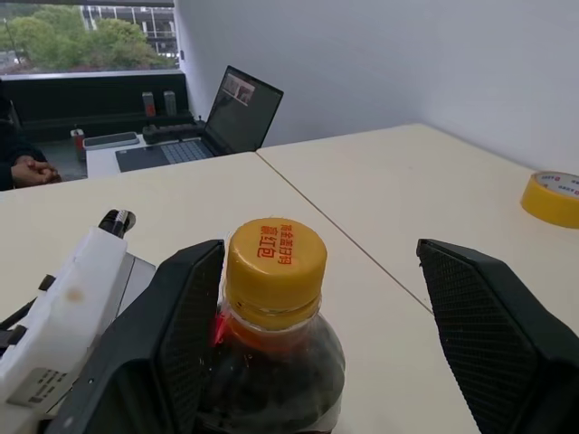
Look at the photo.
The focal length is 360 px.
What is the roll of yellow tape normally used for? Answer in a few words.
Sticking or sealing things
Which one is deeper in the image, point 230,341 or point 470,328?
point 230,341
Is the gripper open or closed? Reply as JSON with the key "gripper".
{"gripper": "open"}
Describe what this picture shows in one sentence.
A bottle with an orange-yellow cap and dark contents stands between two black gripper fingers at a pale table, with an open laptop, a roll of yellow tape and part of a person's hands further away.
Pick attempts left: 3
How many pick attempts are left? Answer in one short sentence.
There are 3 pick attempts left.
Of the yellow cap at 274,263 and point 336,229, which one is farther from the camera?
point 336,229
